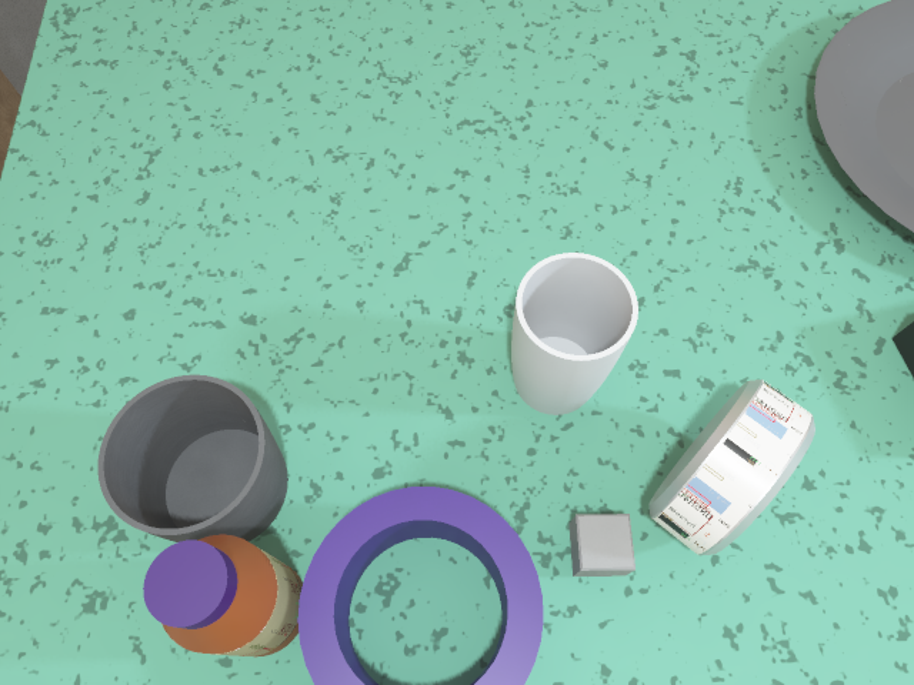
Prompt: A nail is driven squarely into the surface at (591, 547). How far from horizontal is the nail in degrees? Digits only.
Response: 90

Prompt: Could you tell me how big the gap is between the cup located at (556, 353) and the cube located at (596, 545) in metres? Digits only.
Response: 0.06

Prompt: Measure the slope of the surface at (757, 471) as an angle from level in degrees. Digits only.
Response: 17

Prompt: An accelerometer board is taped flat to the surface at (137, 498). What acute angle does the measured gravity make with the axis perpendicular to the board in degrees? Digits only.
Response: 87

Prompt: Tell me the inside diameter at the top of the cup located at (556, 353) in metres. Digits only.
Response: 0.05

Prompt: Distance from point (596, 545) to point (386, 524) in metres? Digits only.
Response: 0.10

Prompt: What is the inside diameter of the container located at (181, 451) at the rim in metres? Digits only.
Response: 0.07

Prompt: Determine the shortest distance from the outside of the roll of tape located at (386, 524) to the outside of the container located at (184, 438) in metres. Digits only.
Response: 0.04

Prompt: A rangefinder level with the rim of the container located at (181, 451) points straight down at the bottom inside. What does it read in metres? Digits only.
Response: 0.06

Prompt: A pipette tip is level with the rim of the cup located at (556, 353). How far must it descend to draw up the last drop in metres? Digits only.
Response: 0.08

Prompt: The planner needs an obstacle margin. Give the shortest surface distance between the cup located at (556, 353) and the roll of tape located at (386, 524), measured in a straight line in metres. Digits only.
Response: 0.07

